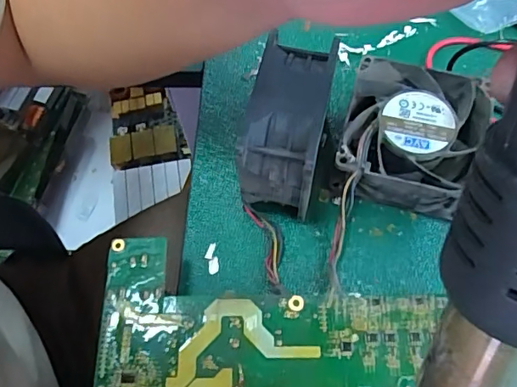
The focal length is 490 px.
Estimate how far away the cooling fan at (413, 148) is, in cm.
29.9
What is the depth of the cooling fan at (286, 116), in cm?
28.0
